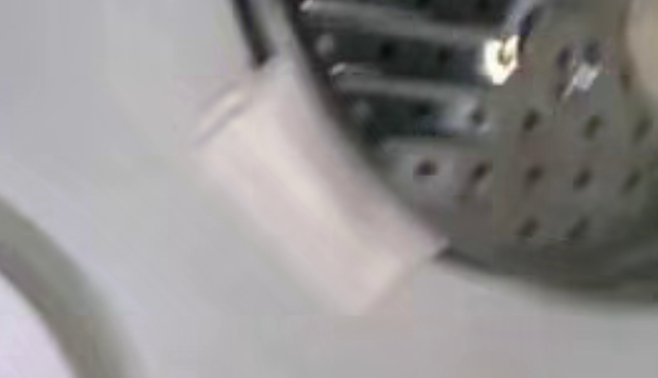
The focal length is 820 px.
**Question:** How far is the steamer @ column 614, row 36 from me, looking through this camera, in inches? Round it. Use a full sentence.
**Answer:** From the viewpoint of this photo, the steamer @ column 614, row 36 is 14 inches away.

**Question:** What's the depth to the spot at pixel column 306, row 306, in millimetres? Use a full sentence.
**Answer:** The distance between the lens and the spot at pixel column 306, row 306 is 484 millimetres.

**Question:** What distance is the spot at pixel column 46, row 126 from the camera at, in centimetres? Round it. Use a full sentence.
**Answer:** In this image, the depth of the spot at pixel column 46, row 126 is roughly 46 centimetres.

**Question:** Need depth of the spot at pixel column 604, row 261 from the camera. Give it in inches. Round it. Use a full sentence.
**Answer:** The z-distance from the camera to the spot at pixel column 604, row 261 is 13 inches.

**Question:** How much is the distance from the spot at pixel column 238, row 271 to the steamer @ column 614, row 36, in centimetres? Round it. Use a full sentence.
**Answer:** The spot at pixel column 238, row 271 and the steamer @ column 614, row 36 sit about 24 centimetres from each other.

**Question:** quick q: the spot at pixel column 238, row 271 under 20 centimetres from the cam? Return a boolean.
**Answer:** false

